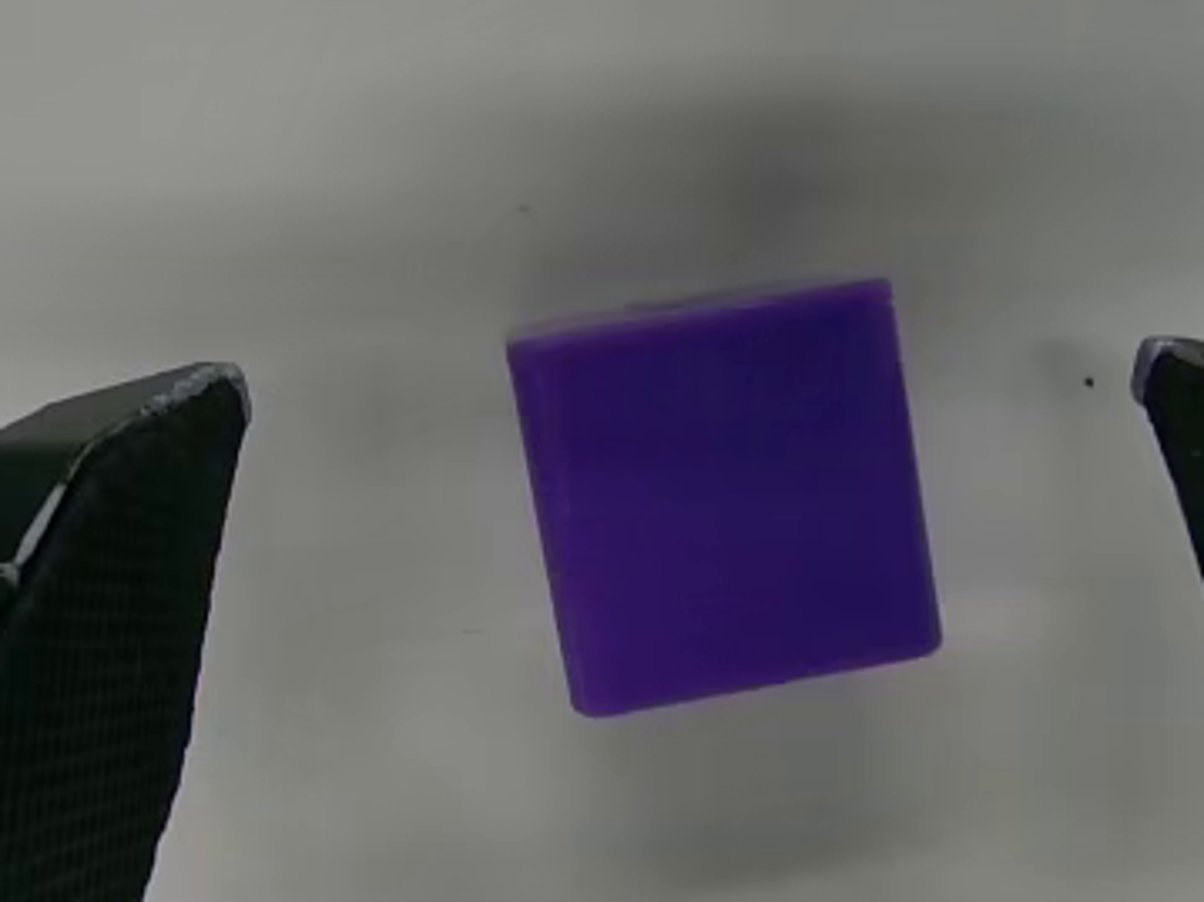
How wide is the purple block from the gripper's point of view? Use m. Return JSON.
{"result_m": 0.029}

